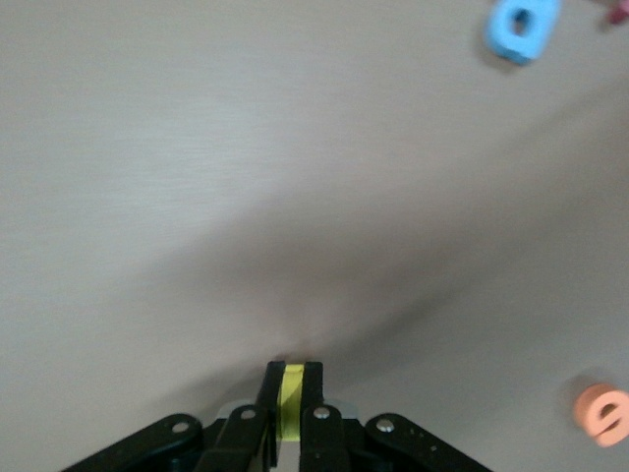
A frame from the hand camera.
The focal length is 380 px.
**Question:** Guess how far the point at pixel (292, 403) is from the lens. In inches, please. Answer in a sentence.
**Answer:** Looking through the camera, the point at pixel (292, 403) is about 5.4 inches away.

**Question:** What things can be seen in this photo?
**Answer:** A black gripper with something yellow between its fingers, a blue ring-shaped piece, an orange letter e and a bit of something pink on a plain greyish surface.

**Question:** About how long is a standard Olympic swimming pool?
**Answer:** An Olympic swimming pool is about 50 metres long.

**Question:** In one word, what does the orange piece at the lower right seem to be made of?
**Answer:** Plastic

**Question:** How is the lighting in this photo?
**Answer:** The light is soft and rather dim, with a broad blurry shadow across the surface.

